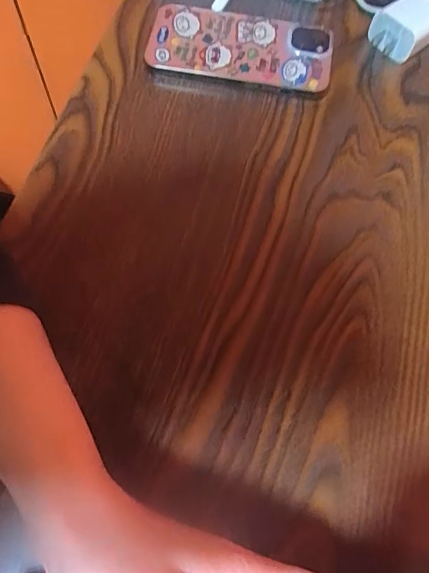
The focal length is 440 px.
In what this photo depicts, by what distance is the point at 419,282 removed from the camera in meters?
0.294

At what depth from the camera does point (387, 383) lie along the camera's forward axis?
263 mm

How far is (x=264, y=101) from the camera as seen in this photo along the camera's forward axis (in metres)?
0.343

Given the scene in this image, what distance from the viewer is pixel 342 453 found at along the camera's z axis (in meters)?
0.248

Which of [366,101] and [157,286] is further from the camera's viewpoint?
[366,101]

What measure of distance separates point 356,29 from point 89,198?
26.9 cm

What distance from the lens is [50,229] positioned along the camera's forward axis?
0.962 ft

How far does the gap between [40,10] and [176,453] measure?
3.809 ft

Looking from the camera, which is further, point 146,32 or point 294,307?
point 146,32

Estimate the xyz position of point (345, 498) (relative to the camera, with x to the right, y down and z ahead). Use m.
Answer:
(0.071, 0.116, 0.238)

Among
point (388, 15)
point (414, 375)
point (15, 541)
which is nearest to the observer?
point (15, 541)

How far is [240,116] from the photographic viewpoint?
1.101 feet

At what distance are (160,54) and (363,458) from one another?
318 millimetres

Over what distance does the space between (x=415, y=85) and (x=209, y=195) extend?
0.629ft

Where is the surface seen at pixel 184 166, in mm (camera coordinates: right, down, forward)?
(-22, -85, 317)

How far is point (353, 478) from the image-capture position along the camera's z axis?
0.795ft

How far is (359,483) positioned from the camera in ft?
0.792

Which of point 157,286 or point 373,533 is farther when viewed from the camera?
point 157,286

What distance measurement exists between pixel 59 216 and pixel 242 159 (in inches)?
5.30

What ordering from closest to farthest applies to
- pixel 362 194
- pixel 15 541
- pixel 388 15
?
1. pixel 15 541
2. pixel 362 194
3. pixel 388 15

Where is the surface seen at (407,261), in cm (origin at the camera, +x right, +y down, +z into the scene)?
(12.8, -1.6, 29.9)

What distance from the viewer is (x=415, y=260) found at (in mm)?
300

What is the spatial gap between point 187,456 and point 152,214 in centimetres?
15.9
